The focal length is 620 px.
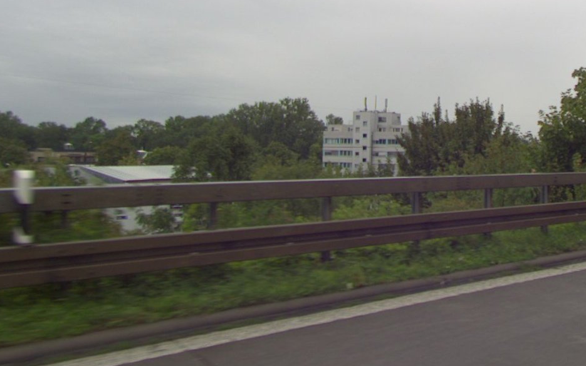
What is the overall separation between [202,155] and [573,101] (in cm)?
1423

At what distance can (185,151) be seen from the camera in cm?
2557

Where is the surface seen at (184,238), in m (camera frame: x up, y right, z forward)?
(-0.46, -0.93, 5.87)

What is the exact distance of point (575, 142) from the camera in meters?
17.1

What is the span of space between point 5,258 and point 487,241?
5562 millimetres

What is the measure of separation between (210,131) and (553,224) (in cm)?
1804

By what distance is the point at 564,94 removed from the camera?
1716 cm

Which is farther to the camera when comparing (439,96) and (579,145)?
(439,96)

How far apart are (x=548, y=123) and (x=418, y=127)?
704cm

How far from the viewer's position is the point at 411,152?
78.0ft

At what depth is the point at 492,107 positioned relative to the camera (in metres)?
23.5

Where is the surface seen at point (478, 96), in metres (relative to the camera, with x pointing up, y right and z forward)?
(3.22, 7.14, 23.09)

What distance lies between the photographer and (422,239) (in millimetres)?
7971

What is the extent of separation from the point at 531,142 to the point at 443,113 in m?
7.07

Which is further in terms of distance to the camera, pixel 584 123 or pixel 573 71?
pixel 573 71

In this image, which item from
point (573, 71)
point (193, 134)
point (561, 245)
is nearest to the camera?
point (561, 245)

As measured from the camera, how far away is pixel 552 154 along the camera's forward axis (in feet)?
56.9

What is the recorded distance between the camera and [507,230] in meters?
9.00

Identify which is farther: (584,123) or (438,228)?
(584,123)

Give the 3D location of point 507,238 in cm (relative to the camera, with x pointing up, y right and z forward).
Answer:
(-79, 308, 863)

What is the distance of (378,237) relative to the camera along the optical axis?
6.94 meters

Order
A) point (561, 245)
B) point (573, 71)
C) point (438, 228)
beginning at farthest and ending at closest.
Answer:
point (573, 71), point (561, 245), point (438, 228)

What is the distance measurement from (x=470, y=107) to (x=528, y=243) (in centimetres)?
1642
